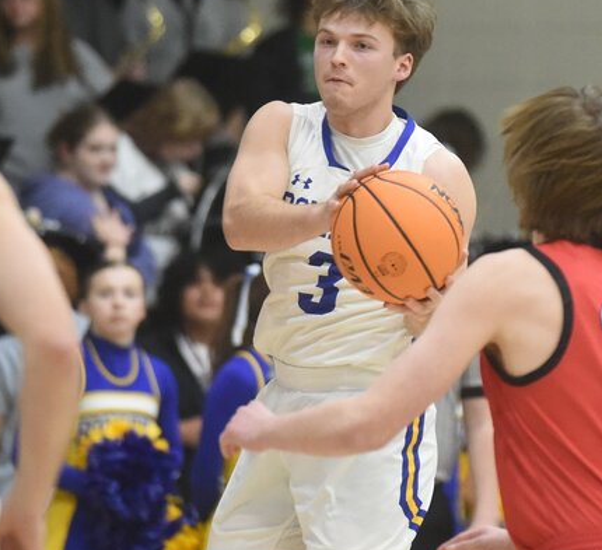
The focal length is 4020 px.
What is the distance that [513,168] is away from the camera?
8.62 metres

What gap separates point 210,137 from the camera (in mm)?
20700

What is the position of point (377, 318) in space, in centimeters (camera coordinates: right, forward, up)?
(20, 1053, -11)

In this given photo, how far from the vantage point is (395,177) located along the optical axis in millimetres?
9637

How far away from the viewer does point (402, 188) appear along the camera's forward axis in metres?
9.57

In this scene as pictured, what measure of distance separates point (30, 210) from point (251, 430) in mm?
9440

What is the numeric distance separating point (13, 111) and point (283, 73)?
1811 mm

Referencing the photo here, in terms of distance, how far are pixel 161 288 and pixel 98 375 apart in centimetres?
264

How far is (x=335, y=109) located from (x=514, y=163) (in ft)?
6.95

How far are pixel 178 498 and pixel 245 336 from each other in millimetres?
769

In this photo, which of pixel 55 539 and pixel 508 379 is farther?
pixel 55 539

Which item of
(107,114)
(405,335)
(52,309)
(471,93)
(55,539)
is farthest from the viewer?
(471,93)

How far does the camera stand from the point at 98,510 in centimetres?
1436

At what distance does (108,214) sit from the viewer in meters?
18.4

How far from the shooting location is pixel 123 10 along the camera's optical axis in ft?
71.6

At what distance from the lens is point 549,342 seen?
822 centimetres

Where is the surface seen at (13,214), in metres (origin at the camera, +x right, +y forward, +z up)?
(-0.54, 7.48, 0.11)

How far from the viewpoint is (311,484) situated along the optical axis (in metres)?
10.4

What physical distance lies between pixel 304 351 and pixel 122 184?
361 inches

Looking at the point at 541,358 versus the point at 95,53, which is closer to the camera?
the point at 541,358

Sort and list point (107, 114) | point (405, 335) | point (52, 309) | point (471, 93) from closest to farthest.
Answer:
point (52, 309)
point (405, 335)
point (107, 114)
point (471, 93)

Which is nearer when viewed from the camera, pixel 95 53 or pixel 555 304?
pixel 555 304

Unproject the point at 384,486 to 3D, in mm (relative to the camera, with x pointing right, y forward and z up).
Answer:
(216, 10446, -548)
